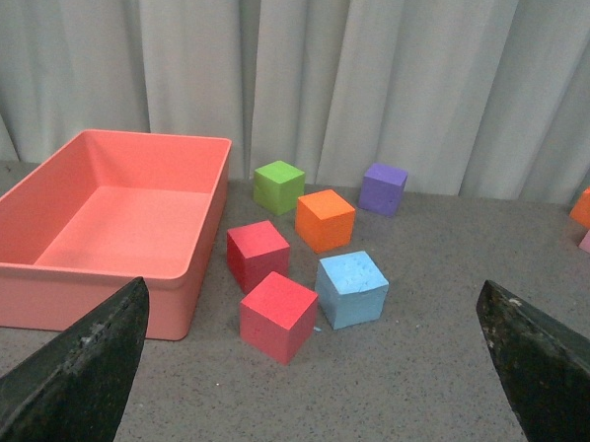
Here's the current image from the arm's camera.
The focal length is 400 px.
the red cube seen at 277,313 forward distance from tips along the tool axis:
8.4 inches
